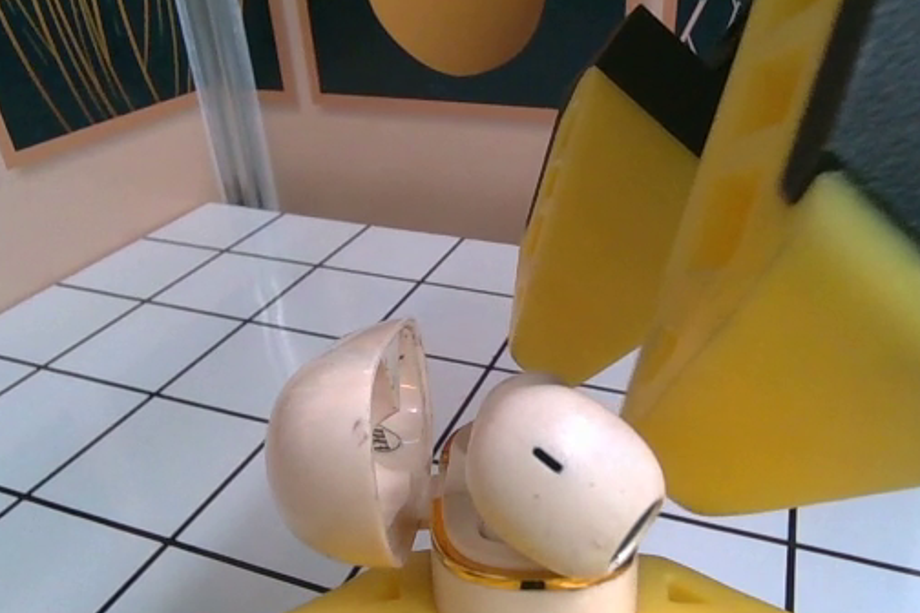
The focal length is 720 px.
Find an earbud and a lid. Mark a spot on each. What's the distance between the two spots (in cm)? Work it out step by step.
Earbud: at (563, 478), depth ≈ 6.3 cm
Lid: at (347, 444), depth ≈ 7.0 cm
Gap across the image ≈ 2.1 cm
Depth gap = 7.0 − 6.3 = 0.7 cm
Total distance = √(gap across the image² + depth gap²) = √(2.1² + 0.7²) = 2.2 cm
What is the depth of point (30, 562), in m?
0.357
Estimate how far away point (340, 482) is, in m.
0.070
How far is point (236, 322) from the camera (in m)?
0.555
